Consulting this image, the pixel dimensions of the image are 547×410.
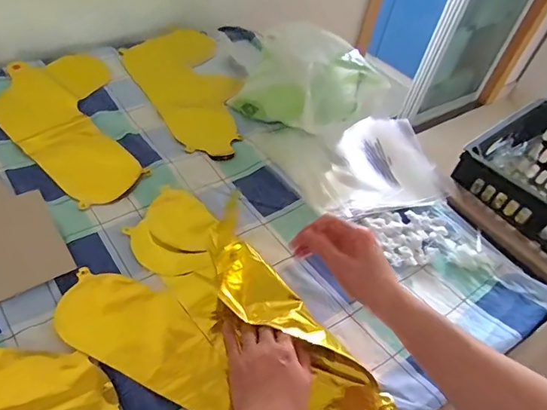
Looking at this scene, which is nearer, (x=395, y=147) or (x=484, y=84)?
(x=395, y=147)

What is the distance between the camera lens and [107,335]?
44.4cm

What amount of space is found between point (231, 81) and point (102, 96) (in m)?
0.260

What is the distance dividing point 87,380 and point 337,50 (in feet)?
2.099

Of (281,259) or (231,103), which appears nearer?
(281,259)

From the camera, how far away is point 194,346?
463 mm

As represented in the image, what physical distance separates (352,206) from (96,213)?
1.232ft

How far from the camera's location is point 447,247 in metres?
0.638

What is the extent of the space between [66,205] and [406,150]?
55.9cm

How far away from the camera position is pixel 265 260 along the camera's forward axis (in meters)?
0.570

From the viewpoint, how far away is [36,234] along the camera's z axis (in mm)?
532

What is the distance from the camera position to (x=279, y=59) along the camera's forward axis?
715mm

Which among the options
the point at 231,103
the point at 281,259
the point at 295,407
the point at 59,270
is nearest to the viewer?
the point at 295,407

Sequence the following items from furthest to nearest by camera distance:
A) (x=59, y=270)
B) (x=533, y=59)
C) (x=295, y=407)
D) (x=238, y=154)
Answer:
(x=533, y=59), (x=238, y=154), (x=59, y=270), (x=295, y=407)

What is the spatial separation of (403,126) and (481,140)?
12.9 centimetres

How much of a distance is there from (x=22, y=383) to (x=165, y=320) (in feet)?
0.511

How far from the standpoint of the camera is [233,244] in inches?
22.37

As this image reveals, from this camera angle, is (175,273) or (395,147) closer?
(175,273)

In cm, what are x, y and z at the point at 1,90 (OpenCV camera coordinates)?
(-48.5, -20.4, 73.4)

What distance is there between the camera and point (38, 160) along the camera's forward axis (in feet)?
2.079

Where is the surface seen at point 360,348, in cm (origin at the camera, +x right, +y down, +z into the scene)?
(10.4, 17.3, 51.1)

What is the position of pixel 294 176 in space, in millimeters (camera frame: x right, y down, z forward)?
(33, -44, 691)

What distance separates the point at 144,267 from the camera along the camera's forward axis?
527 mm
